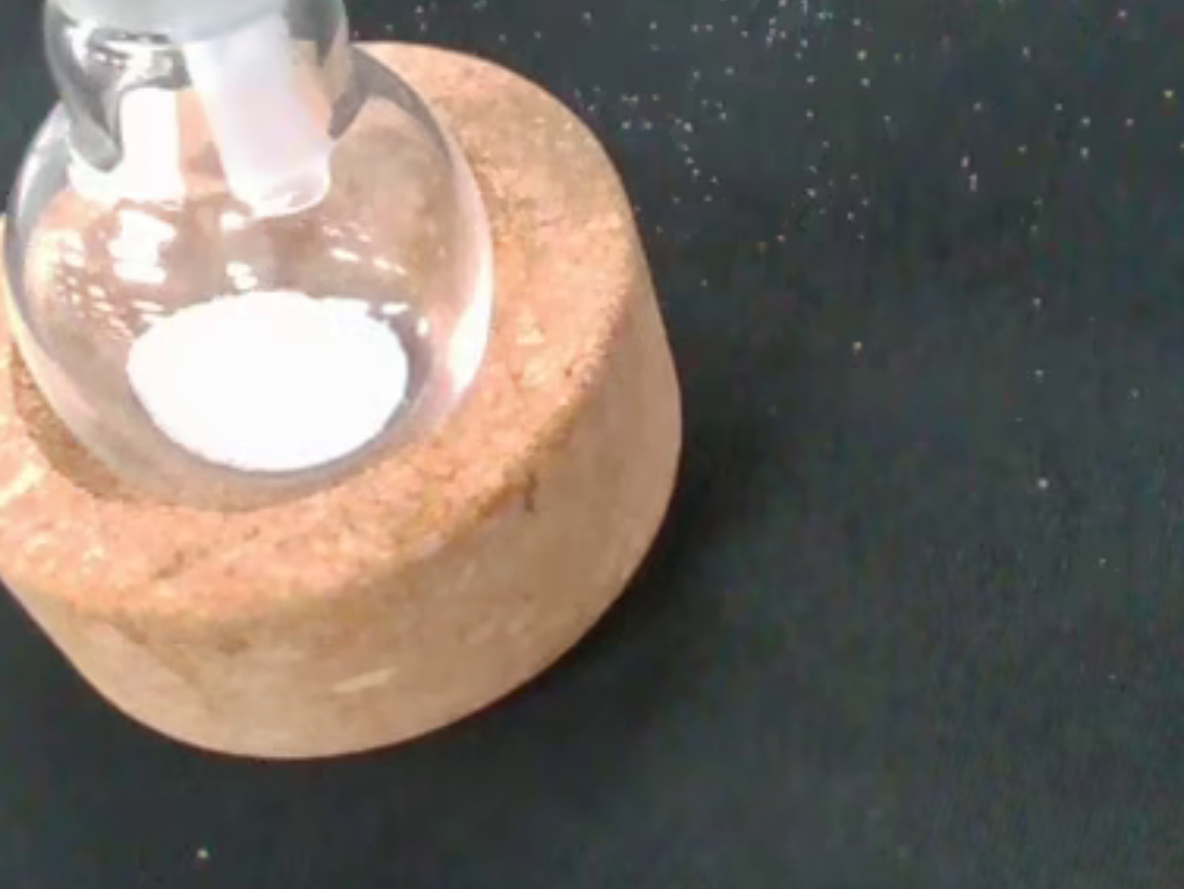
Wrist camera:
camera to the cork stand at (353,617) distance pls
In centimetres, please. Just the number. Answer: 18.3
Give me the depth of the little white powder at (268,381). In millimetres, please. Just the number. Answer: 187
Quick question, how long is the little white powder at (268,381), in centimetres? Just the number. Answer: 2.7
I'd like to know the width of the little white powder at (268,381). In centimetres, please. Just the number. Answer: 1.7
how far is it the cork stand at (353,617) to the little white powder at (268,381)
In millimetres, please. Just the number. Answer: 25
